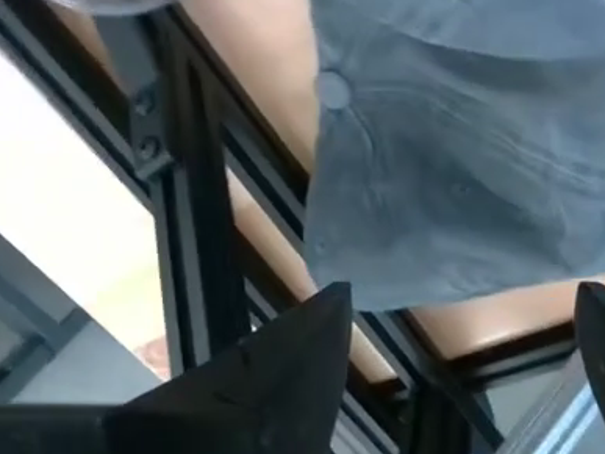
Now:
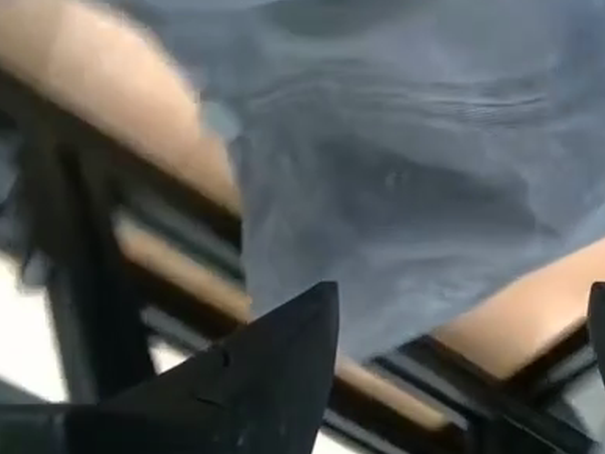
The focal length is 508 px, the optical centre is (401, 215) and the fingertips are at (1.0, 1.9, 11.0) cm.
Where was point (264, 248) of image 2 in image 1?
[336, 208]
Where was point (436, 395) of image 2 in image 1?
[397, 353]
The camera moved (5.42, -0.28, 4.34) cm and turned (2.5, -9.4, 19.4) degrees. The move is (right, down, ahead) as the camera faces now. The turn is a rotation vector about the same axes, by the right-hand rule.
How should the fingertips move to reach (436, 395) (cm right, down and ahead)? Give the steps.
Match in image 1: (397, 353)
Lens distortion: small
With the camera's turn undone = (397, 353) rotated by (-2.5, 9.4, -19.4) degrees = (532, 359)
Shift in x = 532 - 436 = 96 px
Pixels from centre = 532 - 401 = 131 px
Depth = (focal length * move right - pixels from centre * move ahead) / shift = (508 * 5.42 - 131 * 4.34) / 96 = (2753.36 - 568.54) / 96 = 2184.82 / 96 = 22.8 cm
Right of the camera = (x - centre x) * depth / focal length = (436 - 401) * 22.8 / 508 = 1.6 cm
Down from the camera = (y - centre y) * depth / focal length = (395 - 215) * 22.8 / 508 = 8.1 cm
From the fingertips = (right, down, depth) - fingertips = (1.6, 8.1, 22.8) - (1.0, 1.9, 11.0) = (0.6, 6.2, 11.8) cm
Would the fingertips close on that exact spot? no
